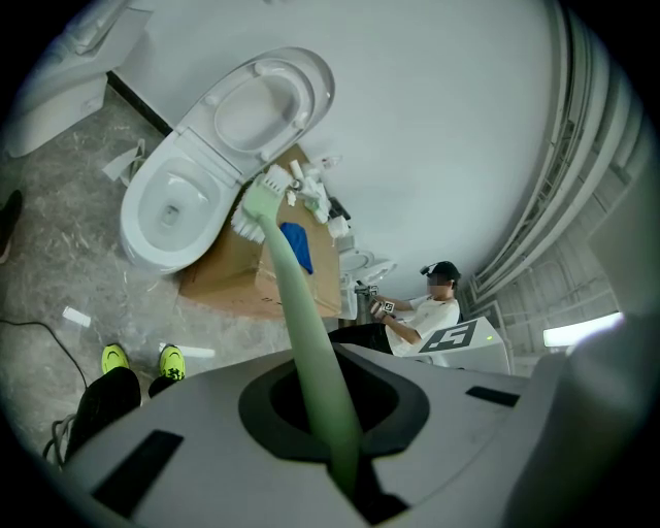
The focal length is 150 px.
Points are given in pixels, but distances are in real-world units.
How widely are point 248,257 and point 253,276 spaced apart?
7.1 centimetres

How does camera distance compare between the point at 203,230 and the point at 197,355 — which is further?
the point at 197,355

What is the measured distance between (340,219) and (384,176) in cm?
41.3

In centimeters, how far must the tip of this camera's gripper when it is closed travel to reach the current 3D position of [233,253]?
58.5

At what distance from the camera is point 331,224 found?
1.061 metres

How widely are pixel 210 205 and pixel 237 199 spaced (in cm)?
14.3

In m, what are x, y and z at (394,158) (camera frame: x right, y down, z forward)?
(0.392, -0.656, 0.803)

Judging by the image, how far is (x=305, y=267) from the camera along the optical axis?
752 mm

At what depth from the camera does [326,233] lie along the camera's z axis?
1043 mm

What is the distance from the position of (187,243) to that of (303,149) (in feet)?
2.541

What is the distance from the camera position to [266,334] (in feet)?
4.136

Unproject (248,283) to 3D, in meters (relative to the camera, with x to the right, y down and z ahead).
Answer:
(-0.284, 0.061, 0.499)

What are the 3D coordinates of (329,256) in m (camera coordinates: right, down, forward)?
(-0.006, -0.061, 1.050)

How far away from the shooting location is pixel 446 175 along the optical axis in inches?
33.67

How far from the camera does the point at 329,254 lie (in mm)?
1054

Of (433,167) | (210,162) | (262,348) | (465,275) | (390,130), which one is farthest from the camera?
(465,275)

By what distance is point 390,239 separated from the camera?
1541 millimetres

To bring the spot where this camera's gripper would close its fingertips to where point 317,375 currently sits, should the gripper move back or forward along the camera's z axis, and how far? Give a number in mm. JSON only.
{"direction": "back", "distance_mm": 38}

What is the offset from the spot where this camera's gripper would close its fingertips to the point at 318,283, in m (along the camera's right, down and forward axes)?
(-0.076, 0.046, 0.751)

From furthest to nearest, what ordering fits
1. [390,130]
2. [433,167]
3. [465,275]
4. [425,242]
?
1. [465,275]
2. [425,242]
3. [433,167]
4. [390,130]

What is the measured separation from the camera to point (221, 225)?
0.594 meters

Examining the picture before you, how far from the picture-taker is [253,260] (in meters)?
0.476

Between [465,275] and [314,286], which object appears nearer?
[314,286]

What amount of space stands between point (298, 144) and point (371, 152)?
42.5 cm

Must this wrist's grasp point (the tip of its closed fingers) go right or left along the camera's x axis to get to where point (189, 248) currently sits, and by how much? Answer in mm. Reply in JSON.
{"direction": "left", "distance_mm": 555}

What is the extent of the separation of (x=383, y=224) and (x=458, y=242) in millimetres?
1067
